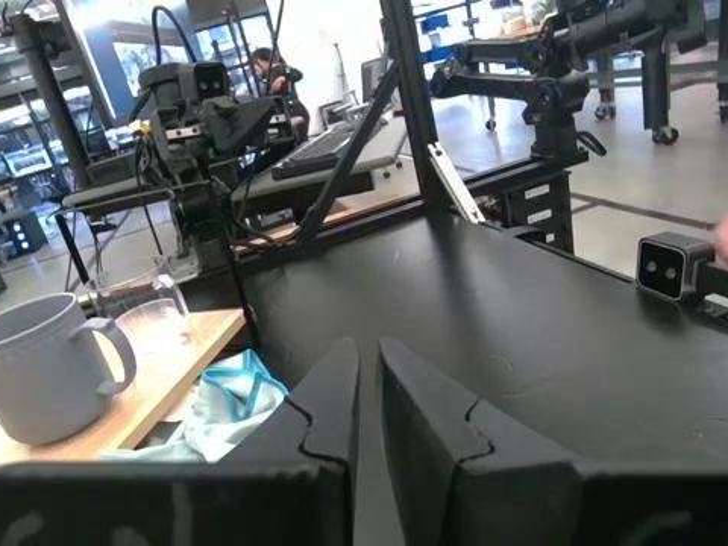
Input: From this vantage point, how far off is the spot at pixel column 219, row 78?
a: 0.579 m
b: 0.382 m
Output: a
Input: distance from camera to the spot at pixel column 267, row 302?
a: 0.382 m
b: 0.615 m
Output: b
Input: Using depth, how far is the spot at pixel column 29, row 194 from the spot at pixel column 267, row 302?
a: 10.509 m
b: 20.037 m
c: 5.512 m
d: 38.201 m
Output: c
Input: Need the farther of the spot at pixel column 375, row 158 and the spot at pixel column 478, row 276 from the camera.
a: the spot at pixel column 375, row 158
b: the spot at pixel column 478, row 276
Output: a
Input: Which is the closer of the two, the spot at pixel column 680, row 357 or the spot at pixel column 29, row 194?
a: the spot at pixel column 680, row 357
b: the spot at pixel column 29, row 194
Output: a
